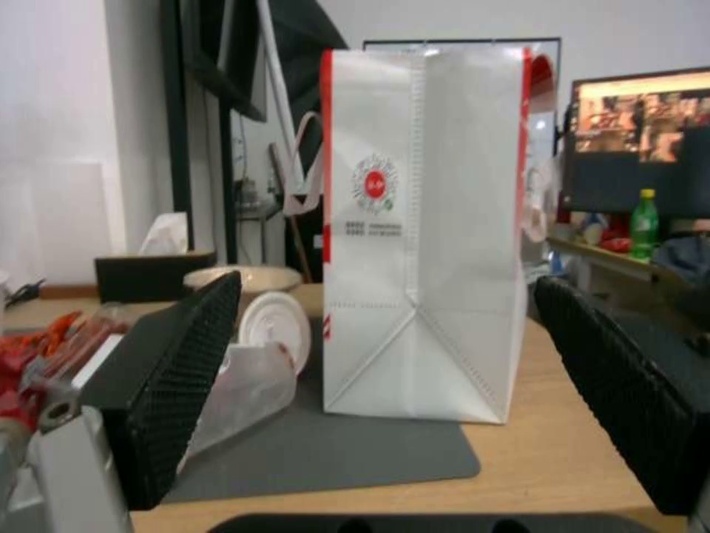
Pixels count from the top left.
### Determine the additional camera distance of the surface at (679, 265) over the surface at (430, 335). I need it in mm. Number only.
615

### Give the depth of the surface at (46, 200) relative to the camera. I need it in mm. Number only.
778

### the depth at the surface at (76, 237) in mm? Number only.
791

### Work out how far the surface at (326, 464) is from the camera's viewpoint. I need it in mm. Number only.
315

